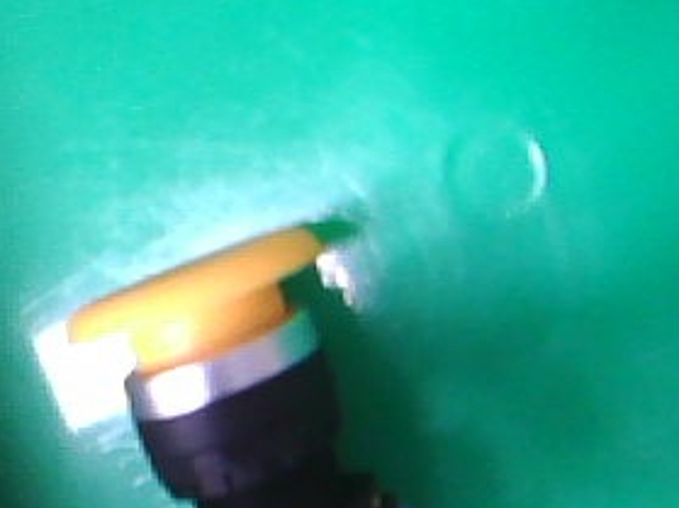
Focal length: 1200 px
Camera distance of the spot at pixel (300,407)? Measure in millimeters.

169 millimeters.

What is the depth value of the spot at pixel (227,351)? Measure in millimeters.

163 millimeters.

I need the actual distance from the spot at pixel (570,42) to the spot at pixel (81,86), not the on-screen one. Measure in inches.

3.2 inches.

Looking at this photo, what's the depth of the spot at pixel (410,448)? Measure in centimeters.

19.3 centimeters.

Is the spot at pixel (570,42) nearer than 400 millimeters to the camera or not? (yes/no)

Yes.

